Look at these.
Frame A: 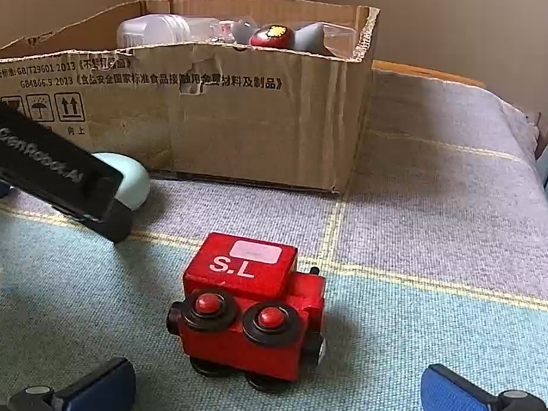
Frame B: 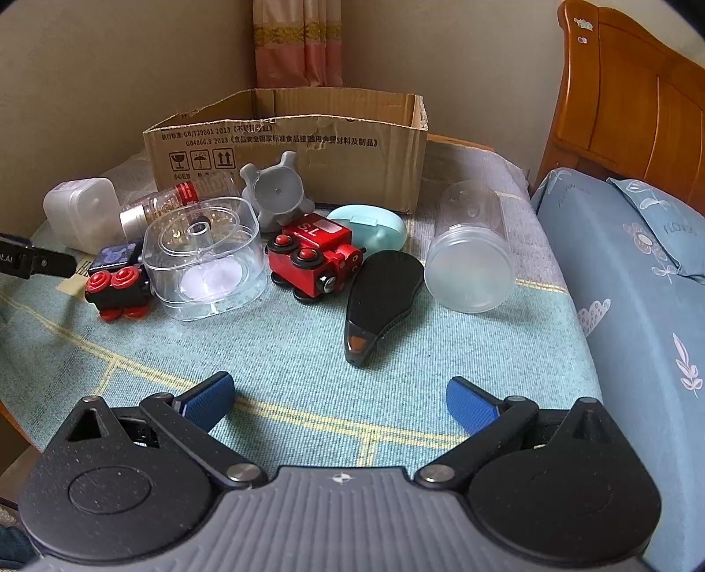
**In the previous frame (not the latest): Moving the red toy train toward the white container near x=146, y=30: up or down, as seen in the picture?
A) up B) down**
A)

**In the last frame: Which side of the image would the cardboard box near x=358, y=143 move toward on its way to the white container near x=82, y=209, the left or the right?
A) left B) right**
A)

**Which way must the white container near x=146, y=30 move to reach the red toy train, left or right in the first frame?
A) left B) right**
B)

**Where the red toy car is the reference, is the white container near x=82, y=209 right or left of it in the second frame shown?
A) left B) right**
A)

